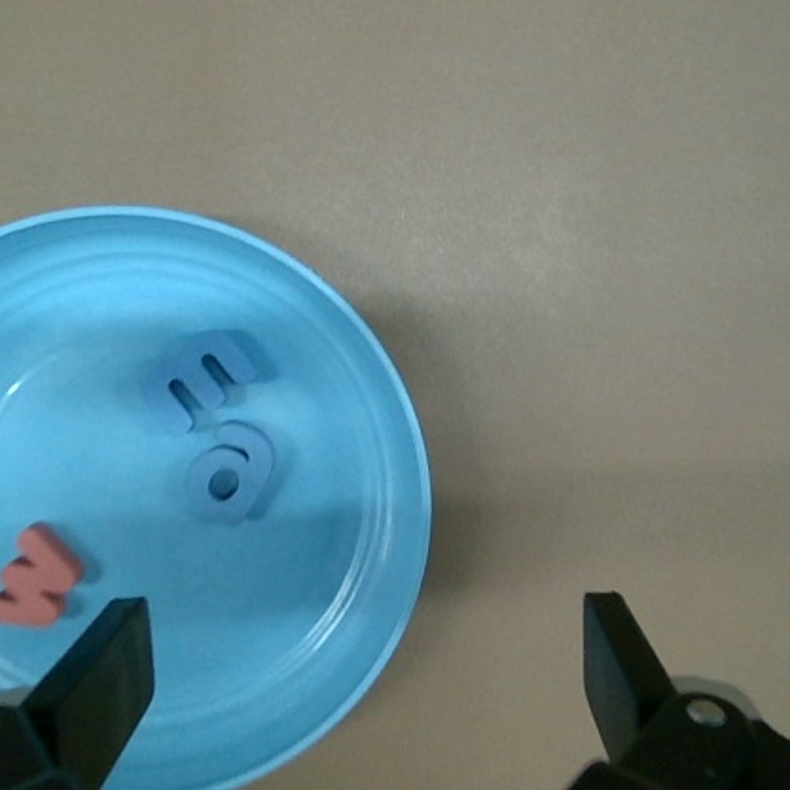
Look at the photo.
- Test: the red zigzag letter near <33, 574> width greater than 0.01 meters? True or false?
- True.
